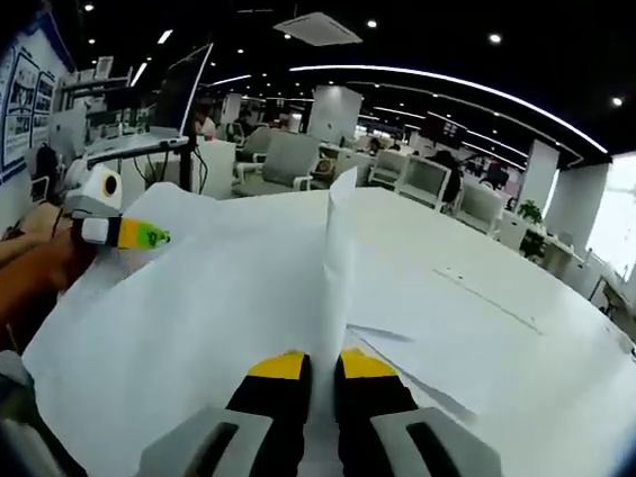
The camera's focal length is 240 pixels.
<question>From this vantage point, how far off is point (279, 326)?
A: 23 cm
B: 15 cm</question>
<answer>A</answer>
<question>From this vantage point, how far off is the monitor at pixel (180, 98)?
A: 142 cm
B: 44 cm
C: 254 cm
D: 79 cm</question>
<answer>B</answer>
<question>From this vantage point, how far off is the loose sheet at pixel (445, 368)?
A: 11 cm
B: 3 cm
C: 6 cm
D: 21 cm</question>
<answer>D</answer>
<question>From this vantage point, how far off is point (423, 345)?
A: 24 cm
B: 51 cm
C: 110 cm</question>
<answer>A</answer>
